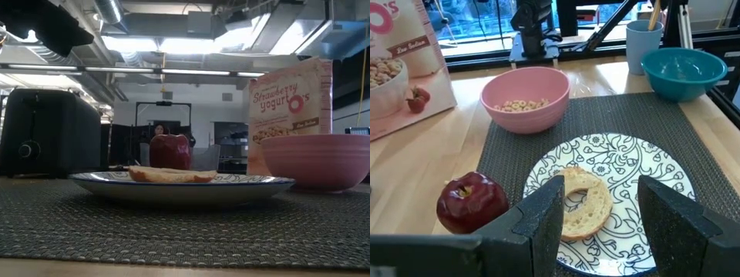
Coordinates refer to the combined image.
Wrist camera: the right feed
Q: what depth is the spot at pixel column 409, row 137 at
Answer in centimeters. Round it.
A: 48 centimeters
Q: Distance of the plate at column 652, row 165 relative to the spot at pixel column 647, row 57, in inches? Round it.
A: 10 inches
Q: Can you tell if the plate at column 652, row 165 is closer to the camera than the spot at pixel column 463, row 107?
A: Yes
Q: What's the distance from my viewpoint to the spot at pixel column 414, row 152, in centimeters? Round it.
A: 44 centimeters
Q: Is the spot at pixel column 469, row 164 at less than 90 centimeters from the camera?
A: Yes
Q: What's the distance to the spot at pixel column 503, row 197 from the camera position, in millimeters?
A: 280 millimeters
